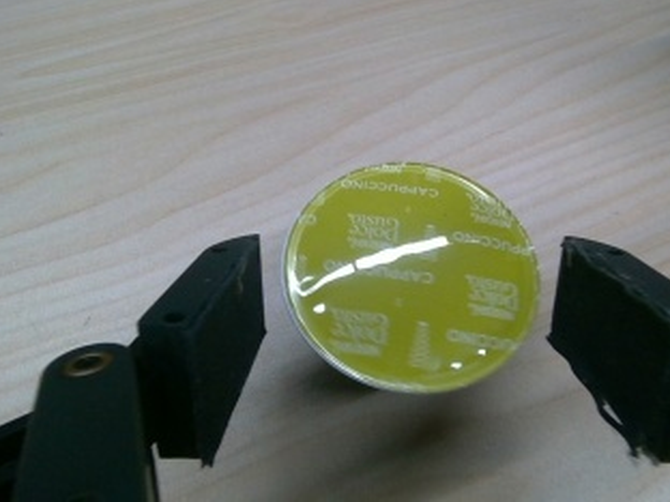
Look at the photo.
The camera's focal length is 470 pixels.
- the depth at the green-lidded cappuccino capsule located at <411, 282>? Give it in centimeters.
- 8.3 centimeters
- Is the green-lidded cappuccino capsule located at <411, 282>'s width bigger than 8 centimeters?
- No
